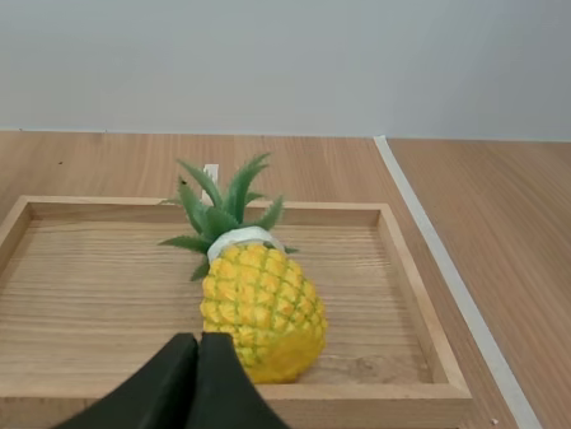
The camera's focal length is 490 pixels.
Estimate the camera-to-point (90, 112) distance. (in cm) Somewhere near 45.9 cm.
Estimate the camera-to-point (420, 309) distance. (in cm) Somewhere near 27.4 cm.
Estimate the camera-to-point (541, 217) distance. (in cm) Somewhere near 40.7 cm.
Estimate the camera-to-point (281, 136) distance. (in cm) Somewhere near 48.9 cm.
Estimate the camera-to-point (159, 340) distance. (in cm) Somewhere near 26.0 cm.
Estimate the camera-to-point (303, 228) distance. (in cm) Somewhere near 35.2 cm.
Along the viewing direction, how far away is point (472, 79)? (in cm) Looks like 47.7 cm.
